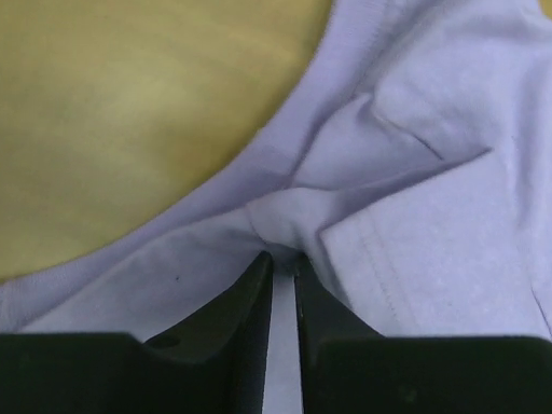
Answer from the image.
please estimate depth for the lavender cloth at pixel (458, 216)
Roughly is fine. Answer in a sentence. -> The camera is 15 cm from the lavender cloth at pixel (458, 216).
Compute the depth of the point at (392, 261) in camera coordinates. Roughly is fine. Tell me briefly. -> Maybe 14 cm.
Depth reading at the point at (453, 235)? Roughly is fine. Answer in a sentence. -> It's 15 cm away.
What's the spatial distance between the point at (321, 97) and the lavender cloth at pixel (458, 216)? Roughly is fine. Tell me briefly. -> roughly 7 cm
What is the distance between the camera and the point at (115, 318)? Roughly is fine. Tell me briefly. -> Estimated at 15 cm.
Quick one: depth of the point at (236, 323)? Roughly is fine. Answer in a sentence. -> The camera is 9 cm from the point at (236, 323).
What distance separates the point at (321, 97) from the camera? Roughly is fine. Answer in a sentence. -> I'd estimate 15 cm.
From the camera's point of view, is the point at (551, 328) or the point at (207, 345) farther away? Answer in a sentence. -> The more distant is the point at (551, 328).
